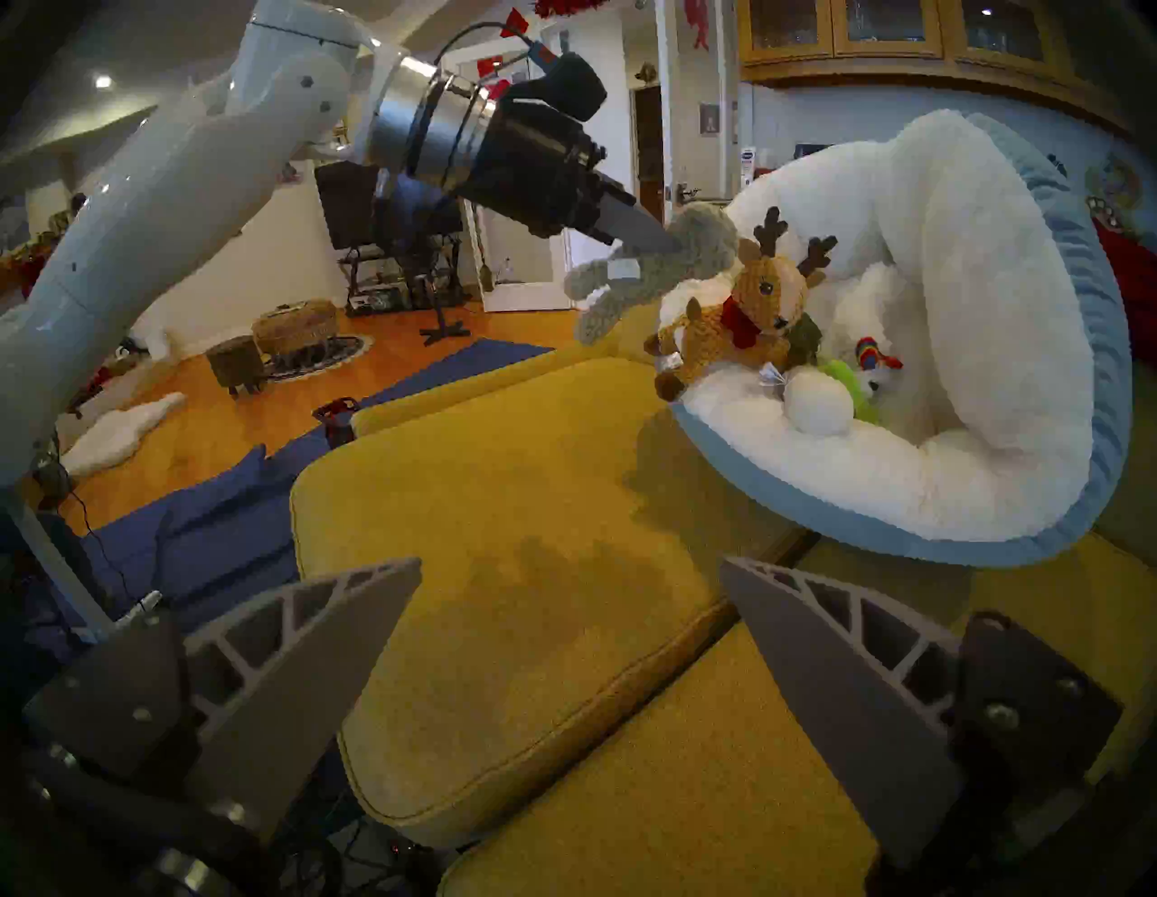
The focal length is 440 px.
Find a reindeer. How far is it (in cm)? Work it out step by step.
Location: (745, 331)
Edges: (672, 401), (828, 236)
Apparent size = sqrt((828 - 672)**2 + (401 - 236)**2) = 227 px
Actual size ~ 21.5 cm
Depth = focal length * actual size / apparent size = 440 * 21.5 / 227 = 41.7 cm
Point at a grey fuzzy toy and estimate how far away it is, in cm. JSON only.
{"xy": [705, 232], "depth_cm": 31.4}
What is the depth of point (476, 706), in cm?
32.3
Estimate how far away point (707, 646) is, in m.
0.395
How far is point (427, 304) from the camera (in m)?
4.165
